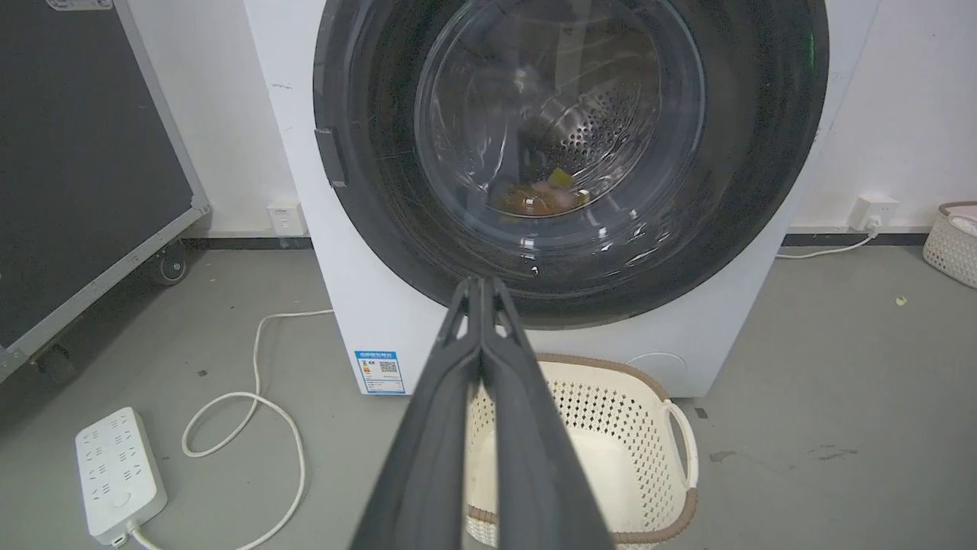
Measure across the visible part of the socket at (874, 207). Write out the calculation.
Real span ~ 10.3 cm
Endpoints: (864, 230), (880, 195)
Span in the image = sqrt((880 - 864)**2 + (230 - 195)**2) = 38 px
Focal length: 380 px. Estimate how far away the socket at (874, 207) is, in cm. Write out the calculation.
Depth = focal length * real span / span in the image = 380 * 10.3 / 38 = 103.0 cm
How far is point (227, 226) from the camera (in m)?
1.15
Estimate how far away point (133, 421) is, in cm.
64.6
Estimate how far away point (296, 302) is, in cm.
95.4
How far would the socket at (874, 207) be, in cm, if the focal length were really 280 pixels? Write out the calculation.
Depth = focal length * real span / span in the image = 280 * 10.3 / 38 = 75.9 cm
